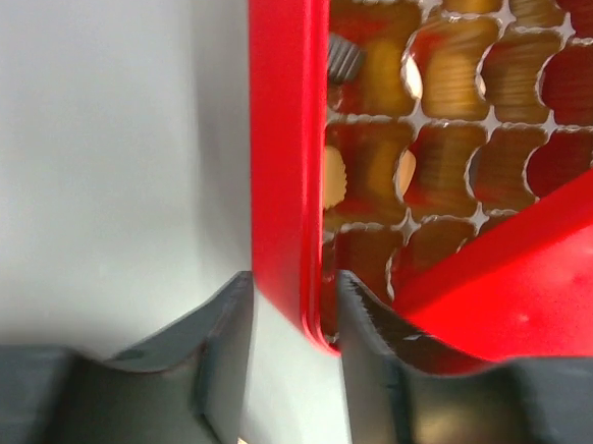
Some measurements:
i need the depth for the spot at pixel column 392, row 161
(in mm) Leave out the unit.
177
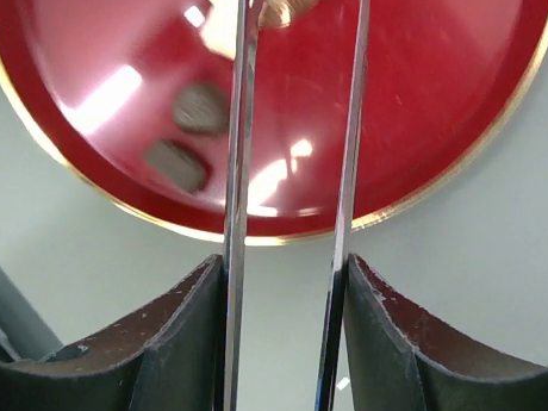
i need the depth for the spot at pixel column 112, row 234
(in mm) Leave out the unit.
277
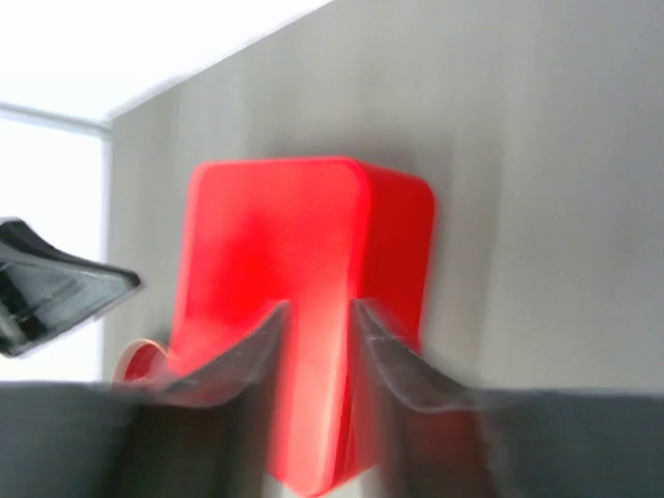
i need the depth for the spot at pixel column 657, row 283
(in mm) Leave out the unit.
166
